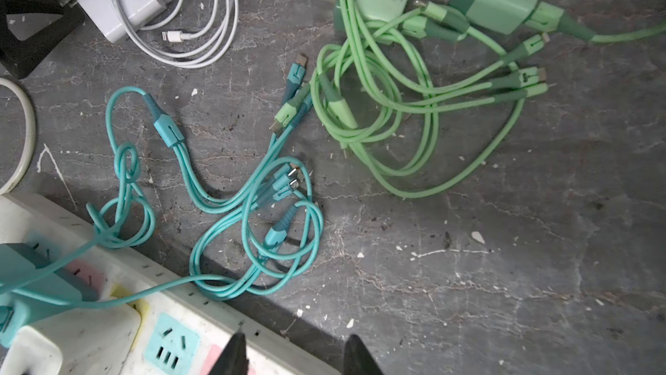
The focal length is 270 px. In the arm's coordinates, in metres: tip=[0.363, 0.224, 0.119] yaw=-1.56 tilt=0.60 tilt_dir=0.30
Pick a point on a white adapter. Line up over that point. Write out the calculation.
White adapter: pixel (71, 350)
Going straight down, the gripper lands at: (321, 278)
Offset right in the image ≈ -0.122 m
Offset up in the image ≈ -0.022 m
Image right, in the arm's axes = (cos(yaw), sin(yaw)) = (cos(-1.56), sin(-1.56)) = (0.011, -1.000)
Image up, in the arm's axes = (-sin(yaw), cos(yaw)) = (1.000, 0.011)
Move = offset right × image right + offset up × image up = -0.122 × (0.011, -1.000) + (-0.022) × (1.000, 0.011) = (-0.023, 0.122) m
Target = tip + move = (0.363, 0.224) + (-0.023, 0.122) = (0.340, 0.346) m
Length of the move = √((-0.023)² + 0.122²) = 0.124 m
Lined up to begin with (within 0.02 m)? 0.124 ≥ 0.02, so no
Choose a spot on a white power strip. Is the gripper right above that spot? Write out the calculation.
White power strip: pixel (27, 218)
Going straight down, the gripper lands at: (321, 278)
Offset right in the image ≈ -0.226 m
Offset up in the image ≈ 0.042 m
Image right, in the arm's axes = (cos(yaw), sin(yaw)) = (cos(-1.56), sin(-1.56)) = (0.011, -1.000)
Image up, in the arm's axes = (-sin(yaw), cos(yaw)) = (1.000, 0.011)
Move = offset right × image right + offset up × image up = -0.226 × (0.011, -1.000) + 0.042 × (1.000, 0.011) = (0.040, 0.226) m
Target = tip + move = (0.363, 0.224) + (0.040, 0.226) = (0.403, 0.450) m
Length of the move = √(0.040² + 0.226²) = 0.230 m
Lined up (within 0.02 m)? 0.230 ≥ 0.02, so no
